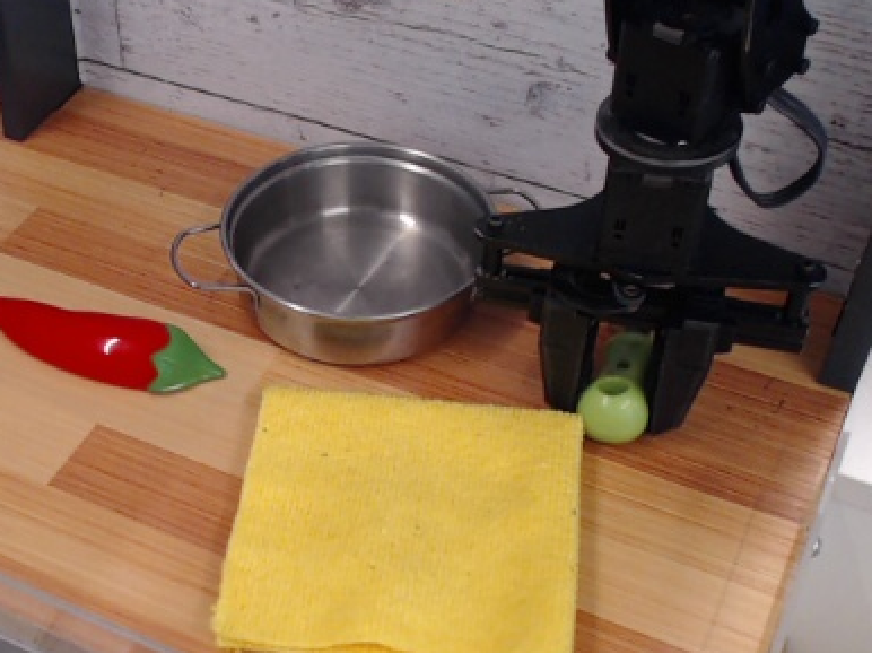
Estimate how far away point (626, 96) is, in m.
0.380
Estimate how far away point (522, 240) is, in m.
0.425
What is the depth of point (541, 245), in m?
0.423
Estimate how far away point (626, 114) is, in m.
0.384
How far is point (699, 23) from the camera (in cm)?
36.2
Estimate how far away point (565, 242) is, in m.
0.423
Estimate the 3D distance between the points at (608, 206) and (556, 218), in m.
0.032
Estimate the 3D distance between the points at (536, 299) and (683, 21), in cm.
10.6
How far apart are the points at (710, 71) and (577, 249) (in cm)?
7.7
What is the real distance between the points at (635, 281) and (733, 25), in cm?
8.3
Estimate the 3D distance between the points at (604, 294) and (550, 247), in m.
0.026
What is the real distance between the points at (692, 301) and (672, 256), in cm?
2.8
